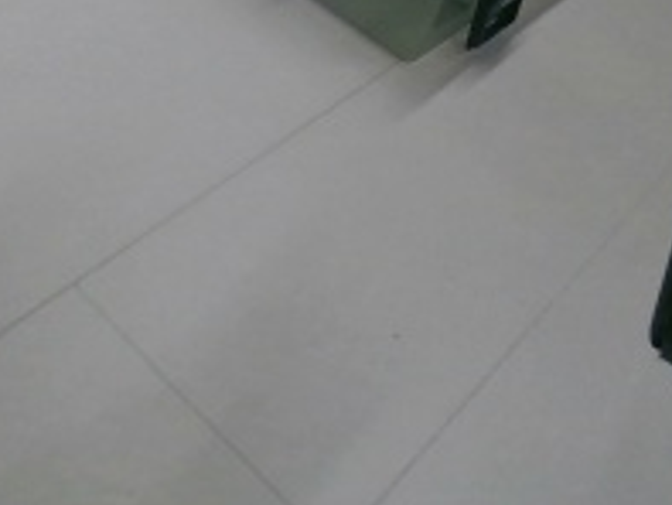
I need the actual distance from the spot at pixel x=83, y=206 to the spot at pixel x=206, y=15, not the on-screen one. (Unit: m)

0.095

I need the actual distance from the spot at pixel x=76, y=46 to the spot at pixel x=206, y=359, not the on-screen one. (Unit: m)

0.121

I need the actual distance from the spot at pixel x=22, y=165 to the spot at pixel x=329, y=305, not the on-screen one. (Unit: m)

0.097

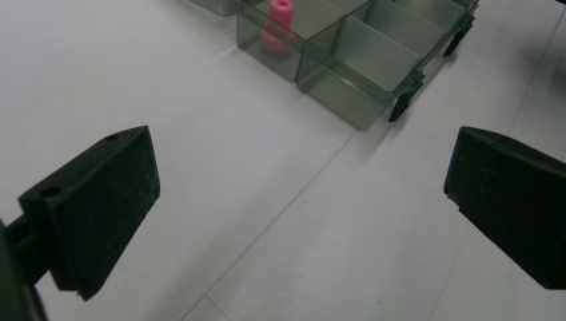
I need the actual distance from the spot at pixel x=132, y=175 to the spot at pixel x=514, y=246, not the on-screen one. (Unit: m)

0.096

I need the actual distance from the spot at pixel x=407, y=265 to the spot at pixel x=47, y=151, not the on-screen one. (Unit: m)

0.210

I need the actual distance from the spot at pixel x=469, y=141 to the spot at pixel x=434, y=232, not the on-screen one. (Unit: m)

0.111

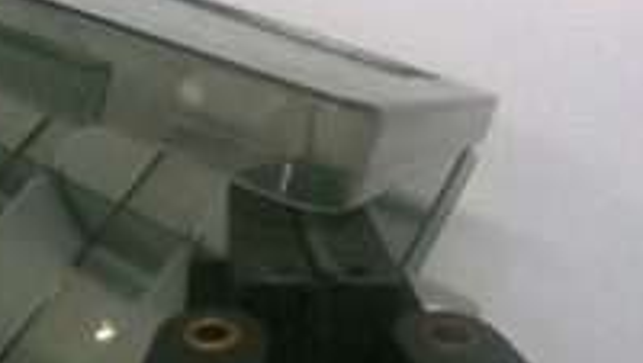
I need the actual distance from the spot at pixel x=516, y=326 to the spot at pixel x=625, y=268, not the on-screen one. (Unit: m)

0.039

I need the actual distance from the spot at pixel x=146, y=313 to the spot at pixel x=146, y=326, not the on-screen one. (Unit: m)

0.004

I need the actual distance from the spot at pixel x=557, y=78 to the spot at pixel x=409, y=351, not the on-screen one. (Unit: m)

0.212

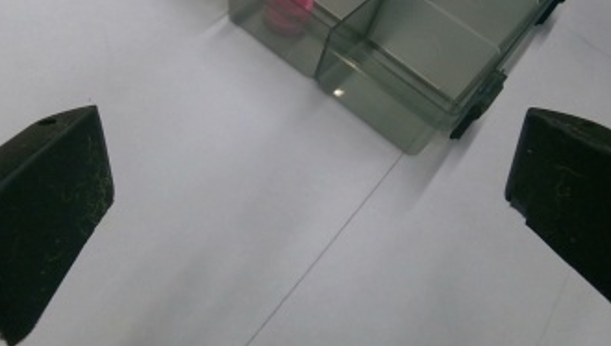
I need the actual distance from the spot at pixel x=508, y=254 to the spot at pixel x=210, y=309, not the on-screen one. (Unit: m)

0.135

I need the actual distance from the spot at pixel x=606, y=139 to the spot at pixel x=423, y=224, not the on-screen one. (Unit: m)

0.117

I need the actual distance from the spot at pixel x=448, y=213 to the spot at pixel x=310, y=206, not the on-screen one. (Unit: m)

0.066

